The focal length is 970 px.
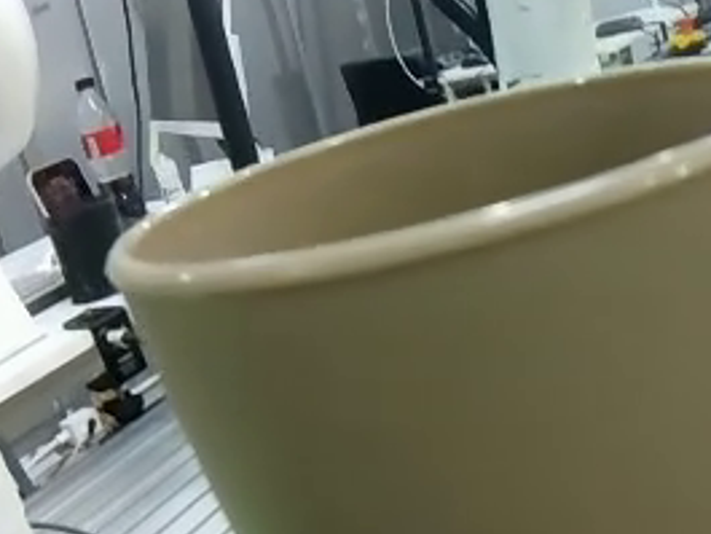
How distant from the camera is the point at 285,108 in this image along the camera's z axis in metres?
4.55

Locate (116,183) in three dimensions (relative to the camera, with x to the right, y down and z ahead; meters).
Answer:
(-0.375, -0.127, 1.466)

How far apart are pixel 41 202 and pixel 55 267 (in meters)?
0.18

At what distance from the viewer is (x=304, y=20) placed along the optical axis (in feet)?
15.26

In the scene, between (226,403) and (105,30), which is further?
(105,30)

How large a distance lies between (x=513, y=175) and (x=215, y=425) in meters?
0.07

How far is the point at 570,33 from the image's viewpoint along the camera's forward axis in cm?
93.4

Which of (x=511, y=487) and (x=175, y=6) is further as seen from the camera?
(x=175, y=6)

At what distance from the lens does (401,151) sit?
14.1 centimetres

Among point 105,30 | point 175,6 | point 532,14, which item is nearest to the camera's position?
point 532,14

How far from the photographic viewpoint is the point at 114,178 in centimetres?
147.1

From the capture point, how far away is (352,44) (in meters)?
4.97

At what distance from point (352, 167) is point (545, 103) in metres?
0.03

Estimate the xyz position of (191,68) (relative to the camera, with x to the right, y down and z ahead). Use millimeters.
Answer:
(-223, -262, 1257)

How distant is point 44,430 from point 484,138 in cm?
83.6

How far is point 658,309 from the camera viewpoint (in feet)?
0.23

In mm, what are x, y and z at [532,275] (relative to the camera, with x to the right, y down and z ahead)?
(13, 1, 69)

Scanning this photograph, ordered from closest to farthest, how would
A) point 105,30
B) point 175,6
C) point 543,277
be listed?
point 543,277 → point 175,6 → point 105,30

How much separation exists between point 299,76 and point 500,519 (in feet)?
15.29

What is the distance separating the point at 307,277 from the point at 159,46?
1.49 m

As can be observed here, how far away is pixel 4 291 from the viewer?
918 millimetres

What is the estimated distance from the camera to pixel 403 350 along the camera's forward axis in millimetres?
72

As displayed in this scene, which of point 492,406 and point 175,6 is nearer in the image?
point 492,406
